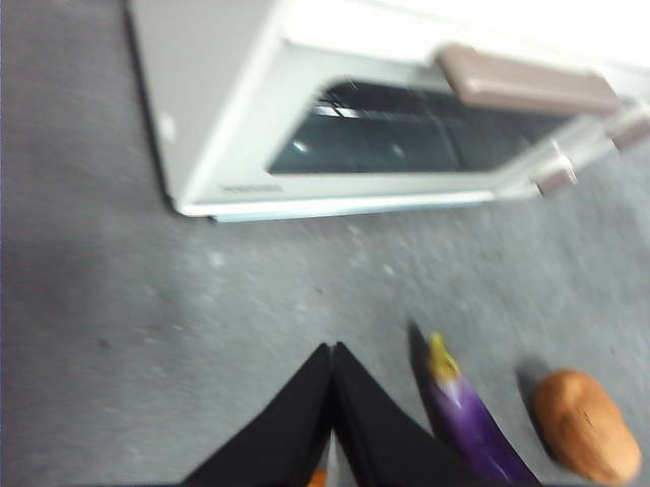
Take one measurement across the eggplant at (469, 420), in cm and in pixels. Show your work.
Actual size ≈ 3.9 cm
Edge pixels: (446, 436), (487, 409)
Size in pixels = √((487 − 446)² + (436 − 409)²) = 49 px
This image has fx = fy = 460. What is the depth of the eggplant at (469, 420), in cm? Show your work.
Distance = focal length × actual size ÷ size in pixels = 460 × 3.9 ÷ 49 = 36.6 cm
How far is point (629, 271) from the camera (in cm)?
56.7
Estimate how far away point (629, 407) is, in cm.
46.0
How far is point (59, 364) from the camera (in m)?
0.248
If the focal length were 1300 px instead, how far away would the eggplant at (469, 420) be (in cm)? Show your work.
Distance = focal length × actual size ÷ size in pixels = 1300 × 3.9 ÷ 49 = 103.5 cm
